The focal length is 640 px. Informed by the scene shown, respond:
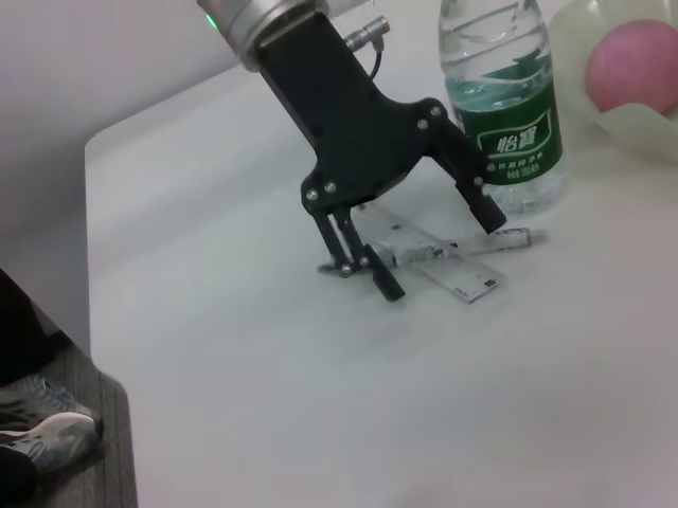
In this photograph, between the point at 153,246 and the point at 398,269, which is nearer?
the point at 398,269

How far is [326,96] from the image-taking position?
0.33 metres

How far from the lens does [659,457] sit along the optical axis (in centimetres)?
27.4

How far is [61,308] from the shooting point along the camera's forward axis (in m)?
0.89

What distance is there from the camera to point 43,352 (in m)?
1.63

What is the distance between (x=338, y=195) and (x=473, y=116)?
0.10m

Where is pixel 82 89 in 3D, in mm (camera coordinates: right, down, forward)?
(-305, -193, 749)

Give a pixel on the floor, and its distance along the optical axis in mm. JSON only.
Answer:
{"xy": [110, 466], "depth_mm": 1404}

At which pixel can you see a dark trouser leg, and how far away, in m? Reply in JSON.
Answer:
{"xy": [22, 328], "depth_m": 1.551}

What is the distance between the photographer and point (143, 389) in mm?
411

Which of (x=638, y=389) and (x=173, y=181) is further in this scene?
(x=173, y=181)

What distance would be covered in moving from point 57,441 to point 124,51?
983 mm

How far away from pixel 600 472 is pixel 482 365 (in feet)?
0.26

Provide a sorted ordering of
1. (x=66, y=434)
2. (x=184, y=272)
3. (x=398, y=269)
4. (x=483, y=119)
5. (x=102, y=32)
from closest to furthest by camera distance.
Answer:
1. (x=483, y=119)
2. (x=398, y=269)
3. (x=184, y=272)
4. (x=102, y=32)
5. (x=66, y=434)

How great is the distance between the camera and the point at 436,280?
0.40 m

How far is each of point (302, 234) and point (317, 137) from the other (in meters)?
0.16

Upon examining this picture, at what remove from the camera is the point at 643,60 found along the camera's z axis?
0.41 metres

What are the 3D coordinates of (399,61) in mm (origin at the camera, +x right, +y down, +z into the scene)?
(54, -194, 644)

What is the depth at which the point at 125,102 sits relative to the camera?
77.5 cm
